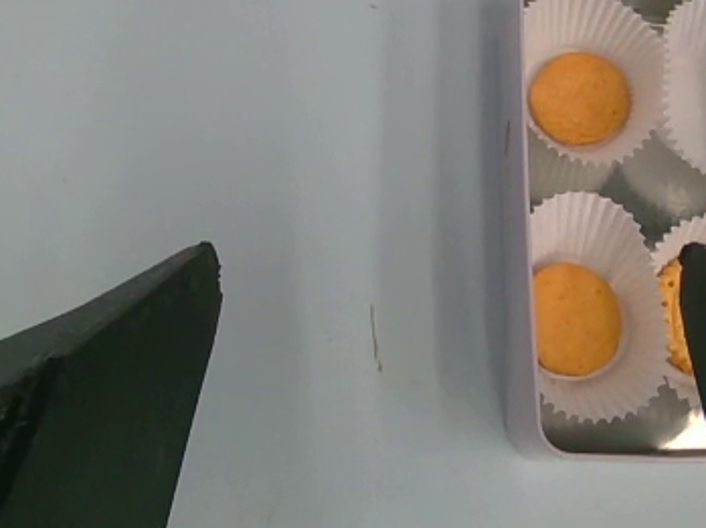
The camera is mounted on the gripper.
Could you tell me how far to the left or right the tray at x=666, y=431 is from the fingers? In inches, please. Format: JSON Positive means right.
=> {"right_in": 3.1}
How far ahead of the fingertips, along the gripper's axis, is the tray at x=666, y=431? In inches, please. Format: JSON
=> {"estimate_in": 1.1}
